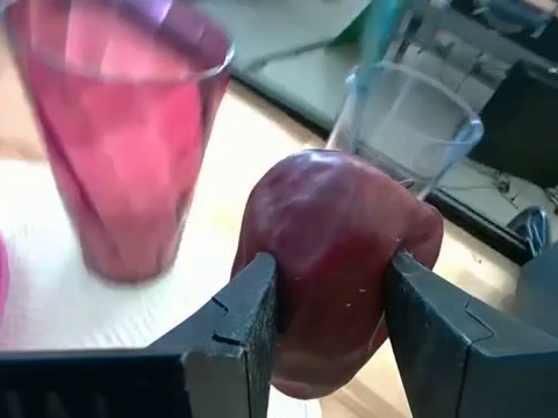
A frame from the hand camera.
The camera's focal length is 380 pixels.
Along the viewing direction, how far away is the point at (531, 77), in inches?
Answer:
Somewhere near 73.4 in.
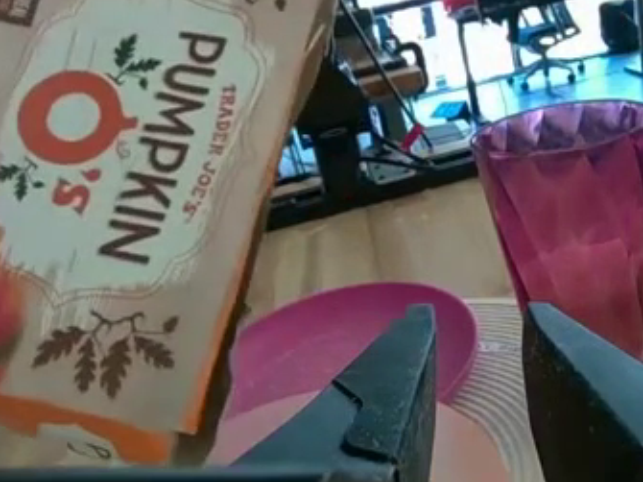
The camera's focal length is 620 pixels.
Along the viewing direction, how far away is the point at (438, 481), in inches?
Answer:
Somewhere near 10.4 in.
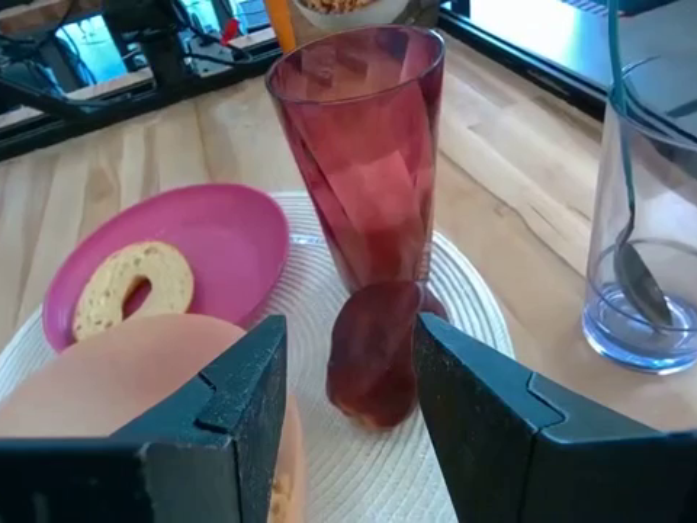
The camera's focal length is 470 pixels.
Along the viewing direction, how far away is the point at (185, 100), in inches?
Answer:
Somewhere near 26.8 in.
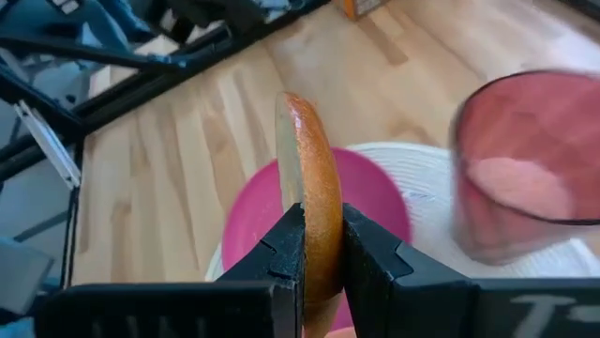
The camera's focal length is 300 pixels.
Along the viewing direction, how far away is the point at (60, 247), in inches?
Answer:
Somewhere near 19.0 in.
